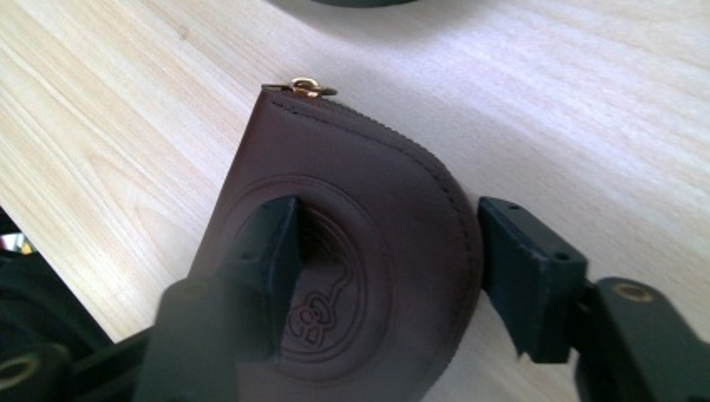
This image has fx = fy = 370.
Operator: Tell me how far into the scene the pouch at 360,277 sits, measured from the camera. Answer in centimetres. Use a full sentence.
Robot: Along the camera's viewing axis, the pouch at 360,277 is 8.6 cm out.
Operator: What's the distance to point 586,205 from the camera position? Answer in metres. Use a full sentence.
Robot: The distance between the lens and point 586,205 is 0.104 m.
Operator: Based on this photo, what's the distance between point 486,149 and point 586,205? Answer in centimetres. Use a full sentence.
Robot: Taking depth into account, point 486,149 and point 586,205 are 3.2 cm apart.
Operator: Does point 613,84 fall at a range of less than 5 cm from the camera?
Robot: Nope.
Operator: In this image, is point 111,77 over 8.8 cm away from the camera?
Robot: Yep.
